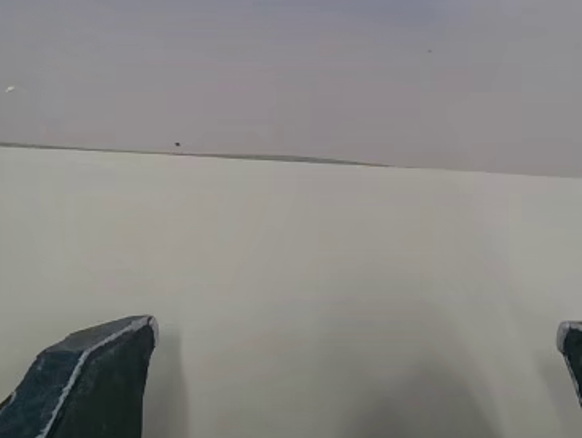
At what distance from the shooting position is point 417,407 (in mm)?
105

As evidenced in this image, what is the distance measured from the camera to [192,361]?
0.107 meters

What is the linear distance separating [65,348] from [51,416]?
14 millimetres

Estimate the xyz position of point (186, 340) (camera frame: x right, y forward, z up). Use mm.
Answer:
(-18, 110, -22)

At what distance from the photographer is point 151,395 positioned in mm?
102

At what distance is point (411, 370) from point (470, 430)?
15 millimetres

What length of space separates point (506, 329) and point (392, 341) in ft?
0.079

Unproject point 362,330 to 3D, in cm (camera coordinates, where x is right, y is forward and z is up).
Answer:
(1.4, 11.6, -2.1)

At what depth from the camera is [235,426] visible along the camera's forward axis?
9.9 cm

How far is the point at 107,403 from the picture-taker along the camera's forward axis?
3.00 inches

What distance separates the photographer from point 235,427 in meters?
0.099

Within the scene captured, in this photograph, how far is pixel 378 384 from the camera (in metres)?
0.108

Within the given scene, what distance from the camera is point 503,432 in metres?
0.103

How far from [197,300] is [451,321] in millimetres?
49

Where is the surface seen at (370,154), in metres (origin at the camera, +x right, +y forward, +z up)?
(0.021, 0.164, 0.016)

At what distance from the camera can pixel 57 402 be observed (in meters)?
0.067
